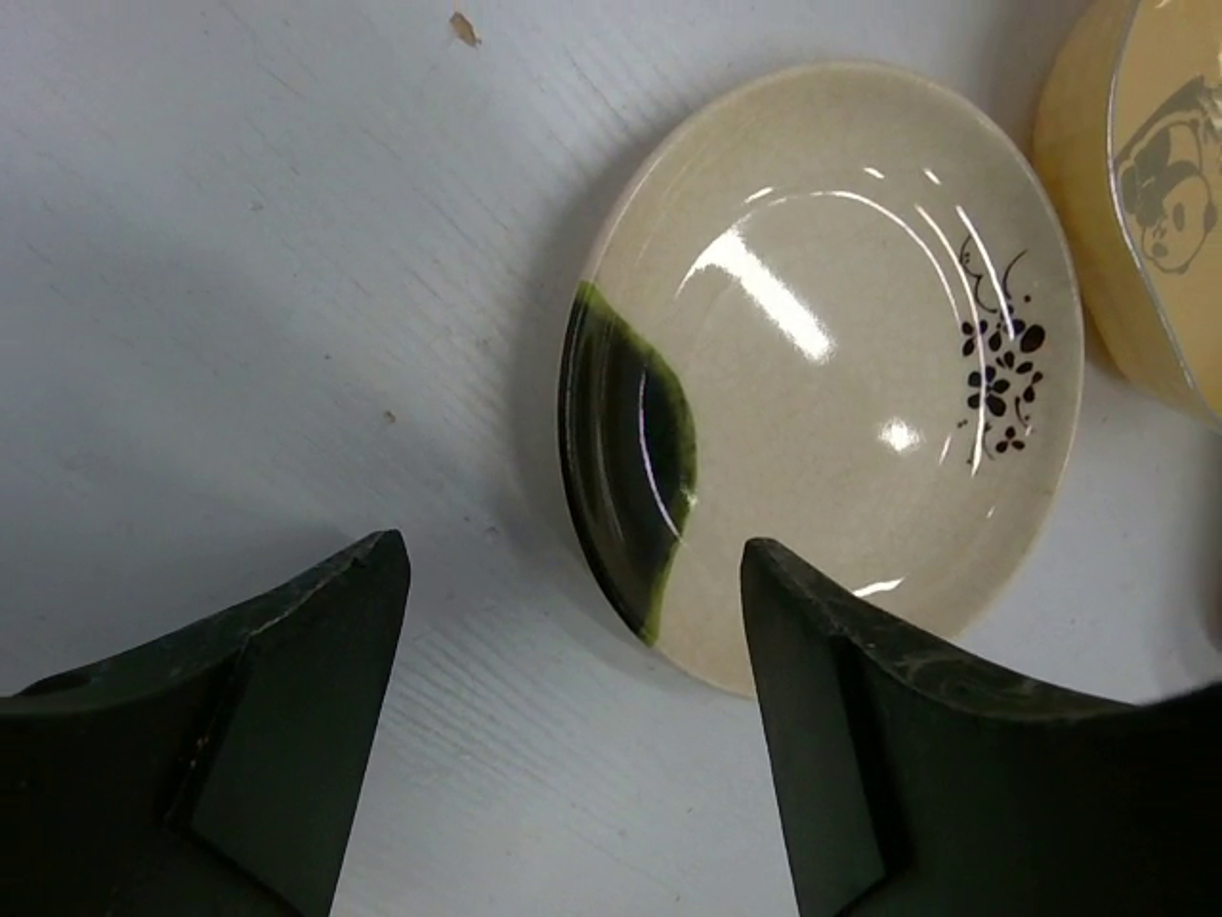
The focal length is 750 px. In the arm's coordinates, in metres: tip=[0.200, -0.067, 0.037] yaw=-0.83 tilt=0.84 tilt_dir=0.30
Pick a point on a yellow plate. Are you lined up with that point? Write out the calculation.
Yellow plate: pixel (1146, 191)
Where the gripper would land, going straight down: (532, 527)
Gap right in the image ~ 0.193 m
Gap up in the image ~ 0.086 m
Image right, in the arm's axes = (cos(yaw), sin(yaw)) = (cos(-0.83), sin(-0.83)) = (0.675, -0.738)
Image up, in the arm's axes = (-sin(yaw), cos(yaw)) = (0.738, 0.675)
Move = gap right * image right + gap up * image up = 0.193 * (0.675, -0.738) + 0.086 * (0.738, 0.675) = (0.194, -0.084) m
Goal = tip + move = (0.200, -0.067) + (0.194, -0.084) = (0.394, -0.151) m
Distance to move = sqrt(0.194**2 + (-0.084)**2) = 0.211 m
Lined up (within 0.02 m)? 0.211 >= 0.02, so no
